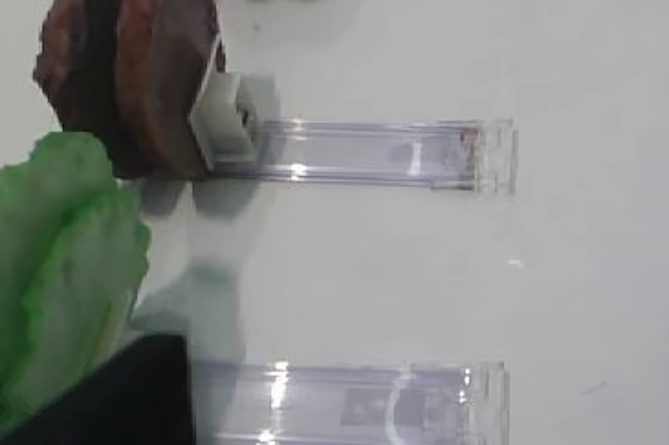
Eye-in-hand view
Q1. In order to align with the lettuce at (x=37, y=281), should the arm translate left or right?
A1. left

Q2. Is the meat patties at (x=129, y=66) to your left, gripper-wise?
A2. yep

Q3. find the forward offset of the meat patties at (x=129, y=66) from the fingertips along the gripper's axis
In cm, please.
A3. 14.6 cm

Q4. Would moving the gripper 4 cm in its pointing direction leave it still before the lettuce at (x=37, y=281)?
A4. yep

